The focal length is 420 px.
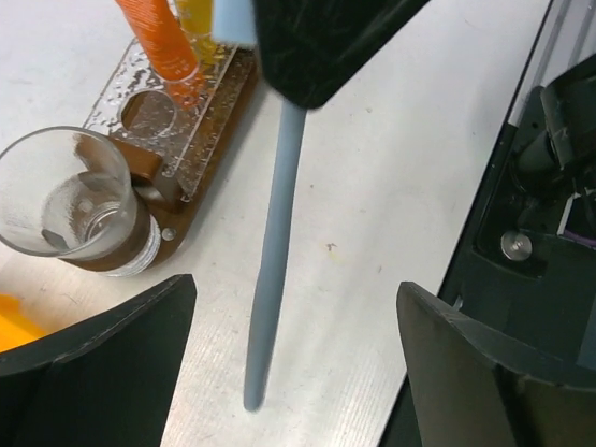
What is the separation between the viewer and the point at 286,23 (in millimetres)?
65

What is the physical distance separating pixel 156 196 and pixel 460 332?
0.271 meters

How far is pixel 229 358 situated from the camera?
1.167 feet

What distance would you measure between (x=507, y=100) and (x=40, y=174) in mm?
433

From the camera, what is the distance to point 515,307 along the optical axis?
379 millimetres

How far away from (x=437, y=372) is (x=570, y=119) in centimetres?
28.9

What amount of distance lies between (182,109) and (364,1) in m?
0.276

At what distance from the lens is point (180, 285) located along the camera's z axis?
0.453ft

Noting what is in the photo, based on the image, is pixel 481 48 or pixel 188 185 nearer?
pixel 188 185

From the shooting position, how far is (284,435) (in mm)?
340

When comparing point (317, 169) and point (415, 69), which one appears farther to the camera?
point (415, 69)

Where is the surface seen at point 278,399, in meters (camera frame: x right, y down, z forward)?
(-0.016, 0.147, 0.348)

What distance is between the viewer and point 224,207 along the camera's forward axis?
0.393 metres

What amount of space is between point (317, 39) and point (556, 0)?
1.833 ft

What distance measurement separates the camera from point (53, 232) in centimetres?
29.4

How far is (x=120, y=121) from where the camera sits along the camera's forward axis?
31.0 centimetres

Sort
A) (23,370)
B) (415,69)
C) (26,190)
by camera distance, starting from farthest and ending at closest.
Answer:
(415,69) → (26,190) → (23,370)

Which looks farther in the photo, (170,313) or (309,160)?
(309,160)

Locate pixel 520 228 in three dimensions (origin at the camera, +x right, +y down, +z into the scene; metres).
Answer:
(0.211, 0.005, 0.393)

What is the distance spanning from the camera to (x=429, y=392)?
0.106 m

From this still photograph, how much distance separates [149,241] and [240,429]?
169 millimetres

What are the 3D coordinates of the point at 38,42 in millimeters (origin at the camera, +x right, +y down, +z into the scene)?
(-262, -182, 434)

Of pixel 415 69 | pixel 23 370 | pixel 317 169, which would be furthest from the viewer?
pixel 415 69
